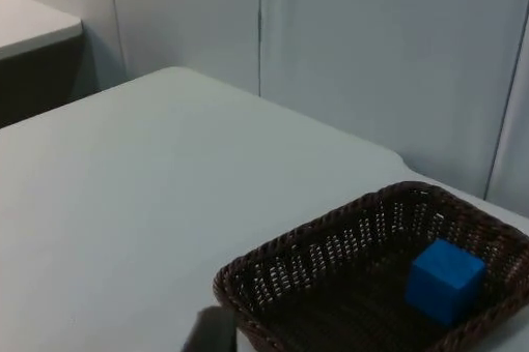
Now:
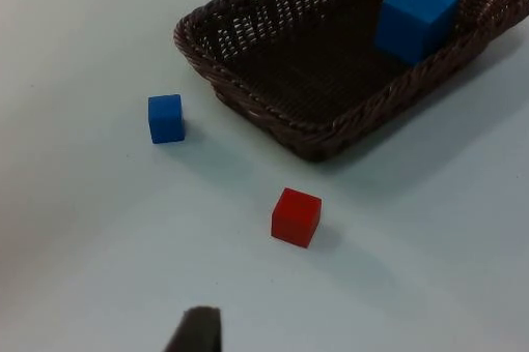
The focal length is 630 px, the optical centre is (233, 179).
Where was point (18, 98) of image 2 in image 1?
[58, 333]
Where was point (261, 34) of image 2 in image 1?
[296, 281]
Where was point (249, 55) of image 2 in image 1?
[284, 300]
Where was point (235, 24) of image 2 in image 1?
[272, 272]
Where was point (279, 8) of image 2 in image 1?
[313, 258]
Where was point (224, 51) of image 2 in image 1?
[260, 297]
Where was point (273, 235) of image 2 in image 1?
out of view
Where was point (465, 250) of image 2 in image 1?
out of view
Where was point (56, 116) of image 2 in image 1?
out of view
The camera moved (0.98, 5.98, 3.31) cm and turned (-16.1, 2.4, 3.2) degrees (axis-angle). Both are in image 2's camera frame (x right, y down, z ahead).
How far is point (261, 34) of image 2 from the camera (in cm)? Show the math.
Match in image 1: (296, 281)
Lens distortion: small
Corrected for the turn = (296, 281) rotated by (16.1, -2.4, -3.2) degrees = (270, 100)
Parallax in y = 100 - 34 = 66 px
Pixels from centre = 100 - 179 = -79 px
Depth = (focal length * move down - pixels from centre * move ahead) / parallax = (630 * 5.98 - (-79) * 3.31) / 66 = (3767.4 - (-261.49)) / 66 = 4028.89 / 66 = 61.0 cm
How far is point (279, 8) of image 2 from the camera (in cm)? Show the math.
Match in image 1: (313, 258)
Lens distortion: small
Corrected for the turn = (313, 258) rotated by (16.1, -2.4, -3.2) degrees = (286, 76)
Parallax in y = 76 - 8 = 68 px
Pixels from centre = 76 - 179 = -103 px
Depth = (focal length * move down - pixels from centre * move ahead) / parallax = (630 * 5.98 - (-103) * 3.31) / 68 = (3767.4 - (-340.93)) / 68 = 4108.33 / 68 = 60.4 cm
